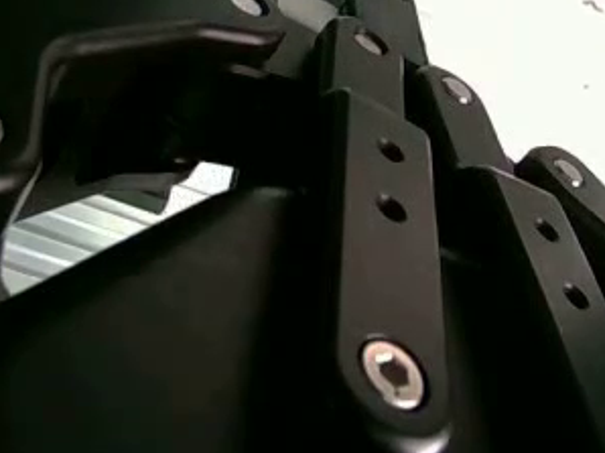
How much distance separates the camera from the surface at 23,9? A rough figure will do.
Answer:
~90 millimetres.
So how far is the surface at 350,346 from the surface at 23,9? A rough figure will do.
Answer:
~54 millimetres.
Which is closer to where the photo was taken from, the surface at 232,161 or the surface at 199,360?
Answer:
The surface at 199,360.
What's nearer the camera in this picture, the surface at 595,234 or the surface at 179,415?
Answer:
The surface at 179,415.
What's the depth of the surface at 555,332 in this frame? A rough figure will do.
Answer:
~87 millimetres.
